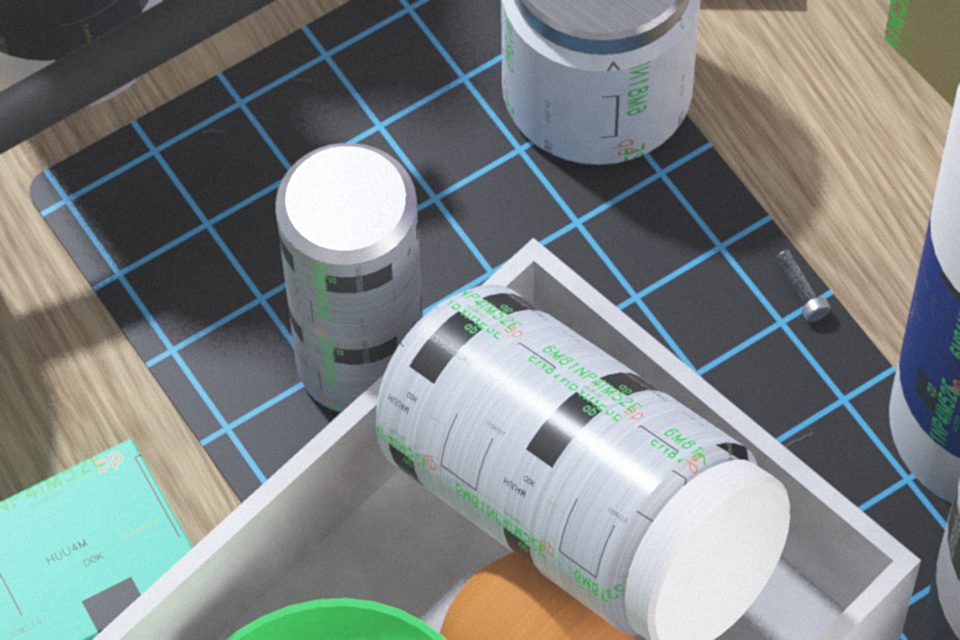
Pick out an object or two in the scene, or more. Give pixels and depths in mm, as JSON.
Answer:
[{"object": "bolt", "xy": [804, 289], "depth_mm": 1370}, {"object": "can", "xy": [348, 266], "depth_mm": 1240}]

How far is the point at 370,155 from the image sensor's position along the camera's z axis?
1256mm

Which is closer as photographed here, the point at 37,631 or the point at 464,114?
the point at 37,631

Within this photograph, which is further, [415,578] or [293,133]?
[293,133]

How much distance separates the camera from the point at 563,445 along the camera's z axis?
1190 millimetres

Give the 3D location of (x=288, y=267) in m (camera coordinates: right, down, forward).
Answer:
(-0.073, -0.020, 1.268)

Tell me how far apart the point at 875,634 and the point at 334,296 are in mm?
243

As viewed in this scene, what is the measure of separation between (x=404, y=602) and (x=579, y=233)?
18.4cm

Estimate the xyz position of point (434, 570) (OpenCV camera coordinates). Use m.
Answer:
(-0.018, 0.100, 1.318)

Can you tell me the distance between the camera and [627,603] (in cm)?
117.8

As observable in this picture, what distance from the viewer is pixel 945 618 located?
4.157 feet

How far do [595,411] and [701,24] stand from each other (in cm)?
30.3

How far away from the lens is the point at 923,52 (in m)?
1.415

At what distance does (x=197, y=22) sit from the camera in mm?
1316

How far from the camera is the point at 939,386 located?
126.5 cm

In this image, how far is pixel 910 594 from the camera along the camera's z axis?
126.5 cm

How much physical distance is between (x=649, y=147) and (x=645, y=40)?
0.081 m

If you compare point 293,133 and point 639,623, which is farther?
point 293,133
